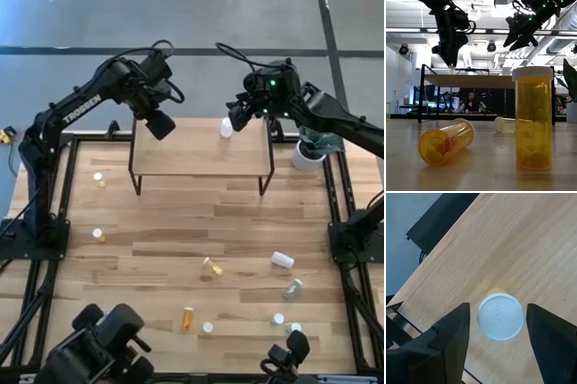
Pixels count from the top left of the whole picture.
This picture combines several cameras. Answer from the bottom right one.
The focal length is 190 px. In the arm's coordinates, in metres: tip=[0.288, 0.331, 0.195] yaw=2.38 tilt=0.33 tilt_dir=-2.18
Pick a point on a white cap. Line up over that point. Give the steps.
White cap: at (500, 316)
Spot straight below the gripper: (502, 312)
Offset right in the image ≈ -0.001 m
Offset up in the image ≈ -0.001 m
Image right, in the arm's axes = (cos(yaw), sin(yaw)) = (cos(2.38), sin(2.38)) = (-0.724, 0.690)
Image up, in the arm's axes = (-sin(yaw), cos(yaw)) = (-0.690, -0.724)
Move = offset right * image right + offset up * image up = -0.001 * (-0.724, 0.690) + (-0.001) * (-0.690, -0.724) = (0.001, 0.000) m
New position = tip + move = (0.288, 0.331) + (0.001, 0.000) = (0.289, 0.331) m
Distance to move = sqrt(0.001^2 + 0.000^2) = 0.001 m
Lined up before the move (within 0.02 m)? 0.001 < 0.02, so yes
